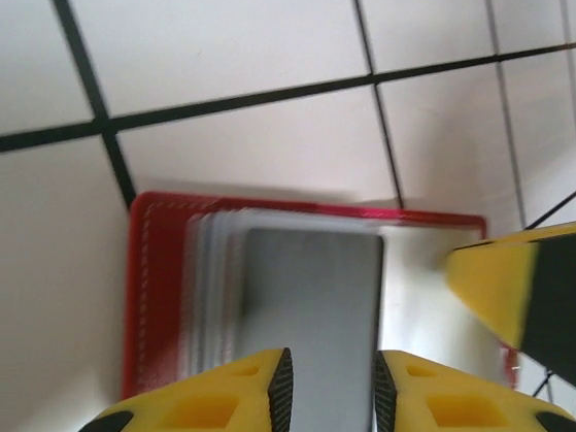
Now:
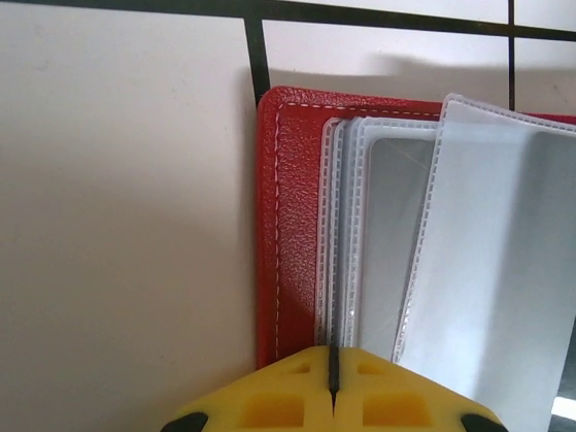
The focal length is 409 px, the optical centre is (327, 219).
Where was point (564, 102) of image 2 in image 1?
[448, 124]
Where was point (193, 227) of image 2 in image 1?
[80, 300]
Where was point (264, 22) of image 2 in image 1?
[119, 132]
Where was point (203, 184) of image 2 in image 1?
[84, 266]
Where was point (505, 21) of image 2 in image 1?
[365, 72]
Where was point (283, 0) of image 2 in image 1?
[134, 112]
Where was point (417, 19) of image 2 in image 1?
[269, 94]
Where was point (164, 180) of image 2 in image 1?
[49, 270]
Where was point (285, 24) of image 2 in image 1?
[139, 130]
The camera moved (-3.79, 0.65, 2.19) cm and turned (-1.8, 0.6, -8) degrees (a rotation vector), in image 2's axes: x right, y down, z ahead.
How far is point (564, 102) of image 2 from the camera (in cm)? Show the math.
Same point in image 1: (448, 124)
Lens distortion: small
With the camera's turn undone = (448, 124) rotated by (1.8, -0.6, 8) degrees = (457, 128)
Shift in x = 457 - 564 = -107 px
Pixels from centre = 457 - 327 = 130 px
Depth = (focal length * move right - pixels from centre * move ahead) / shift = (409 * (-3.79) - 130 * 2.19) / (-107) = (-1550.11 - 284.7) / (-107) = -1834.81 / (-107) = 17.1 cm
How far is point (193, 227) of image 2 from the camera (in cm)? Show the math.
Same point in image 1: (80, 300)
Lens distortion: small
With the camera's turn undone = (80, 300) rotated by (1.8, -0.6, 8) degrees = (67, 252)
Shift in x = 67 - 193 = -126 px
Pixels from centre = 67 - 327 = -260 px
Depth = (focal length * move right - pixels from centre * move ahead) / shift = (409 * (-3.79) - (-260) * 2.19) / (-126) = (-1550.11 - (-569.4)) / (-126) = -980.71 / (-126) = 7.8 cm
